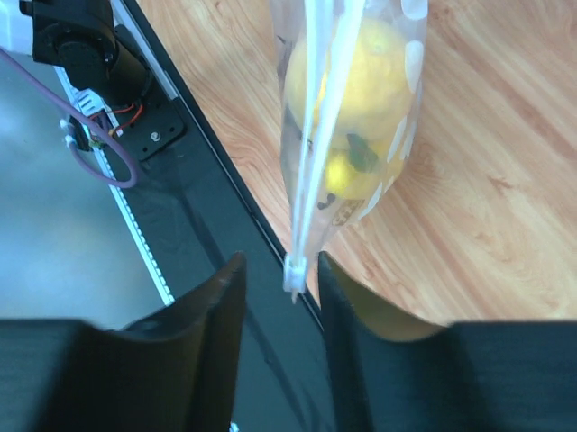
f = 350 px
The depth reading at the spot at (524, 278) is 30 centimetres.
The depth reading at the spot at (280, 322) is 34 centimetres.
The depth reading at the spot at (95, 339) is 4 centimetres.
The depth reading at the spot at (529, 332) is 3 centimetres.
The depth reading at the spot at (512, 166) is 32 centimetres.
